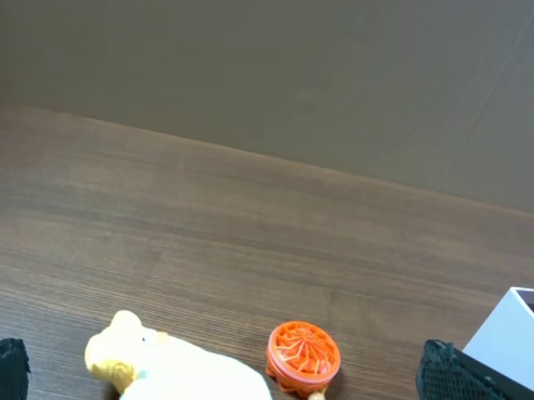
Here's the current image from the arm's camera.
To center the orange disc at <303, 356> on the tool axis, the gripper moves 5.5 cm to the right and 14.2 cm down.
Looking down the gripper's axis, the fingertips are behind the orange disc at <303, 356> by 14.1 cm.
